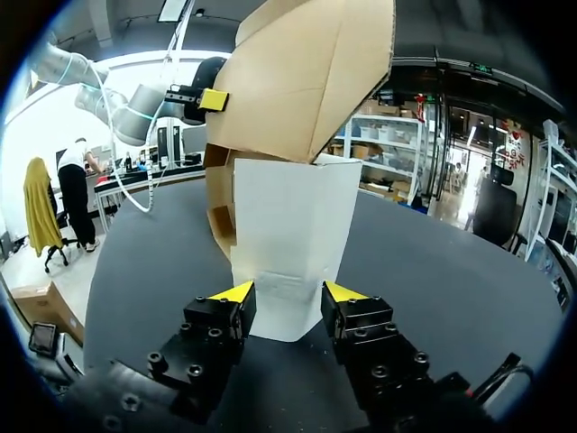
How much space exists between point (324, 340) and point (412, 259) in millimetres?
194

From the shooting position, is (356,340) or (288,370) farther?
(288,370)

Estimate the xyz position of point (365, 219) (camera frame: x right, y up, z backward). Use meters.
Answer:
(0.159, -0.006, -0.381)

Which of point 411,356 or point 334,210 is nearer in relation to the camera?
point 411,356

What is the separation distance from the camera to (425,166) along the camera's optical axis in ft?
6.74

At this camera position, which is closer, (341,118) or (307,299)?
(341,118)

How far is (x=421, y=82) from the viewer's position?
7.718 feet

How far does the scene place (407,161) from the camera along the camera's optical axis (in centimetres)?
220.9

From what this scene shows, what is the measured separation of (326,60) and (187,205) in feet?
1.42

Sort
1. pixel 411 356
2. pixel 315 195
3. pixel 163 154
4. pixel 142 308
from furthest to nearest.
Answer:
1. pixel 163 154
2. pixel 142 308
3. pixel 315 195
4. pixel 411 356

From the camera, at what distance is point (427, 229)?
344 millimetres

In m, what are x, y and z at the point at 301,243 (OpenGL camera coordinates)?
(0.005, -0.013, -0.090)

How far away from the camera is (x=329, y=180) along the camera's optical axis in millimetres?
83

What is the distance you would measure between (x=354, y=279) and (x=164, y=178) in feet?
4.37

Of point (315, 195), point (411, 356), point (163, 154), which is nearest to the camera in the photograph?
point (411, 356)

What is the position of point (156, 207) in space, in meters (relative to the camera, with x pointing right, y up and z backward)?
(-0.333, 0.024, -0.388)

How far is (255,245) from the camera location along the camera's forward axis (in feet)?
0.32

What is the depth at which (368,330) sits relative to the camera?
0.07m

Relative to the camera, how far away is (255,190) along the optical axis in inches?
3.43

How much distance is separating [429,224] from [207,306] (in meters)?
0.48

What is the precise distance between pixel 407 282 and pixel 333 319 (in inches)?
6.70

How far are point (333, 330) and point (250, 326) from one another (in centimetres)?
4.6

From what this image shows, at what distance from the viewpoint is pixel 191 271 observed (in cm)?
20.1
